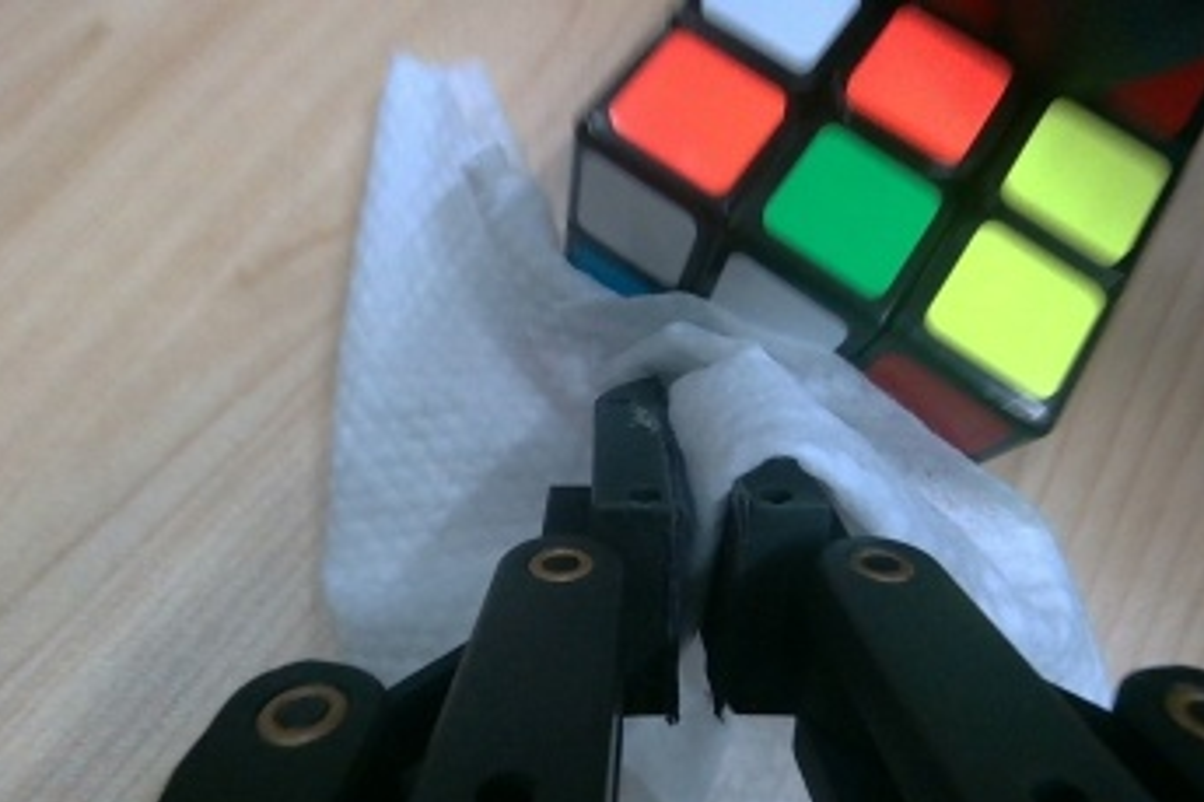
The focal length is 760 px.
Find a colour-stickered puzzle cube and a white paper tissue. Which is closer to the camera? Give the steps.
Colour-stickered puzzle cube: at (845, 176), depth ≈ 7.9 cm
White paper tissue: at (488, 341), depth ≈ 11.8 cm
Compare the depths: 7.9 < 11.8
Answer: colour-stickered puzzle cube
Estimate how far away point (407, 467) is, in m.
0.113
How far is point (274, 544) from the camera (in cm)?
11.8
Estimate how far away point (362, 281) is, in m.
0.124
